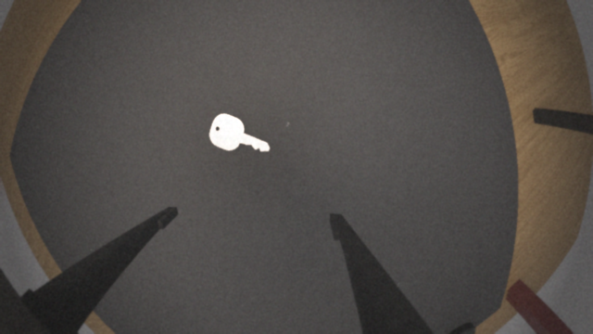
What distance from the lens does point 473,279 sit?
0.21m

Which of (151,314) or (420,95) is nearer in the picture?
(420,95)

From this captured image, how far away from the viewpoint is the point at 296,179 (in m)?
0.17

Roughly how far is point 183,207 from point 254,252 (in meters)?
0.08

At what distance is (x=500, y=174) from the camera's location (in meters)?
0.17

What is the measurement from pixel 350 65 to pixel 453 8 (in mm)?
136

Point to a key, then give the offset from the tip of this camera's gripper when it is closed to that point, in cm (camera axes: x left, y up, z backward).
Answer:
[233, 134], offset (2.4, 4.8, -5.5)

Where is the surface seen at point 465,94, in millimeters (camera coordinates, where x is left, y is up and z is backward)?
(-158, 68, -150)

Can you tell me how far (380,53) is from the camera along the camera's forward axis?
144 millimetres

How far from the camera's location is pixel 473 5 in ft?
2.53

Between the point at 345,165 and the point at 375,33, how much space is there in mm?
109

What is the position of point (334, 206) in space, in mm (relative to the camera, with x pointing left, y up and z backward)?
(-32, -32, -173)

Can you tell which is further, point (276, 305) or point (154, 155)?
point (276, 305)

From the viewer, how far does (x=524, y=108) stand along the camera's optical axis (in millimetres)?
926

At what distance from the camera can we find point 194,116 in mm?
155

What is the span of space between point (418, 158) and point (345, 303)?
0.17 m

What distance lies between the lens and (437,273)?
0.650ft

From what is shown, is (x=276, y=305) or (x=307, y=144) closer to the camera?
(x=307, y=144)
